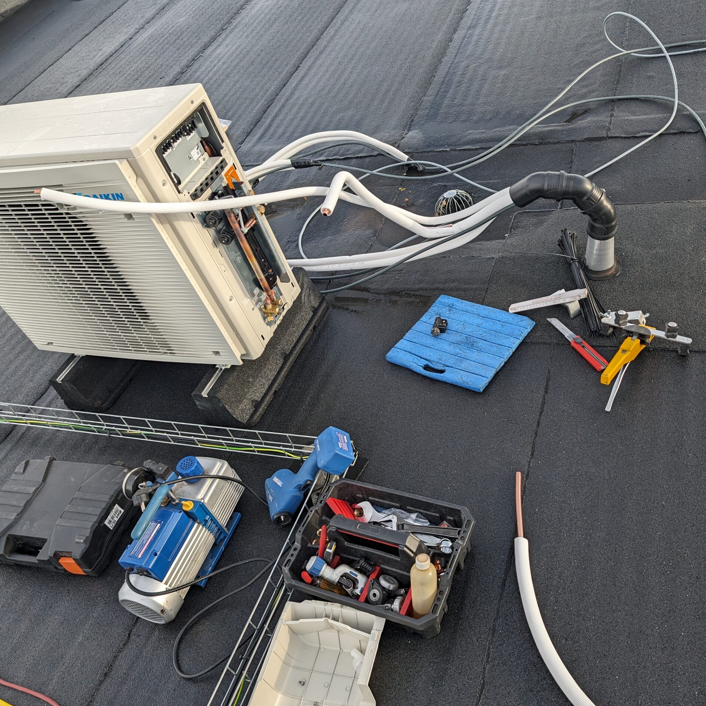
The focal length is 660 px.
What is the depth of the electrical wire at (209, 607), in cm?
156.5
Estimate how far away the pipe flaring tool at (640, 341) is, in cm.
179.7
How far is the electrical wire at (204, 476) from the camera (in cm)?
170.2
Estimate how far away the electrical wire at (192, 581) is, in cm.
160.3
